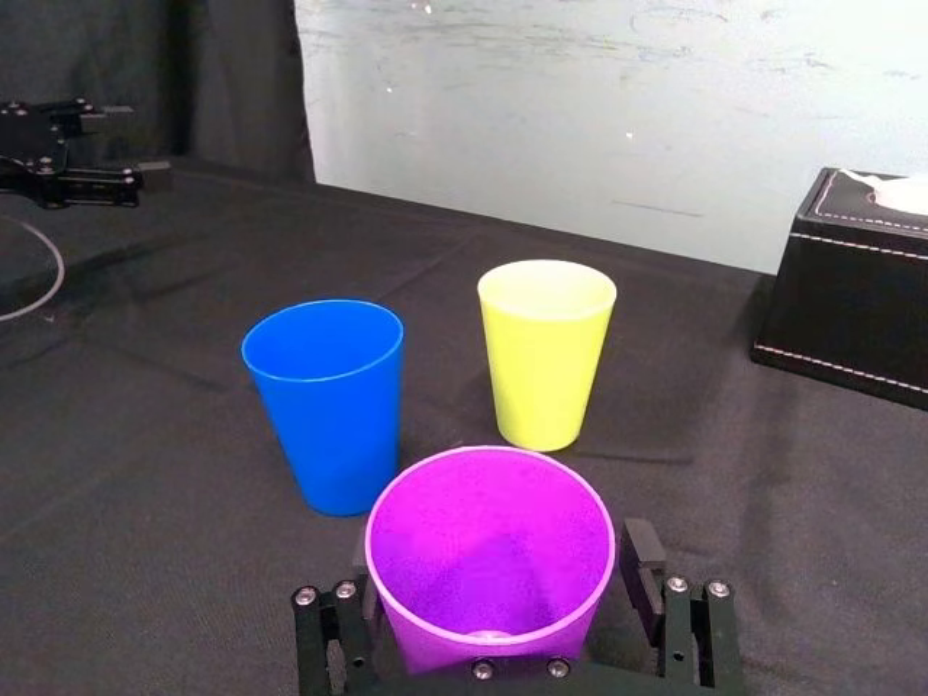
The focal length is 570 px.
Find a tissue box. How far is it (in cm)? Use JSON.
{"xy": [846, 325], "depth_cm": 31.9}
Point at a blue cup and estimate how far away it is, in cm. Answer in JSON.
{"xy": [324, 358], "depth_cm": 26.7}
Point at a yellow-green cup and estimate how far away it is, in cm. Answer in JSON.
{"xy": [529, 348], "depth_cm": 24.9}
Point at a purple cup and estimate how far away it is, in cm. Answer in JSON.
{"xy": [490, 543], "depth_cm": 19.4}
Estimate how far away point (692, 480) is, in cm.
27.4
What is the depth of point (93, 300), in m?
0.439
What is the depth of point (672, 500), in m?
0.263
